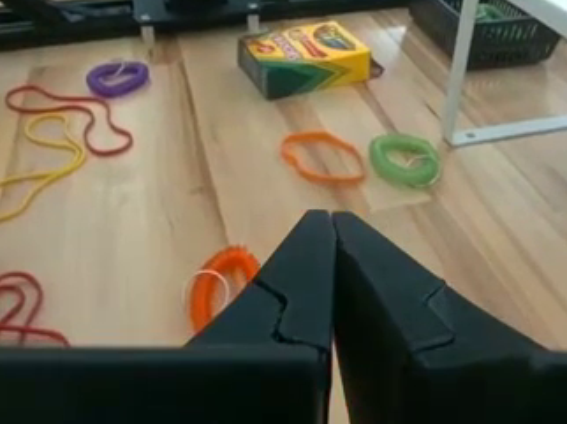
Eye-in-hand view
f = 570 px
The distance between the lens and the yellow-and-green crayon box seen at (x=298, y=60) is 47.2 centimeters.
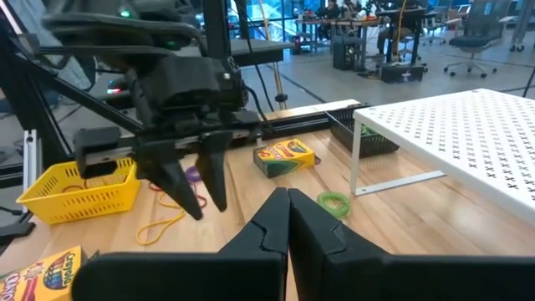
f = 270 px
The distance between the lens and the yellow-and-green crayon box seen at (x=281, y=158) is 49.0 centimeters.
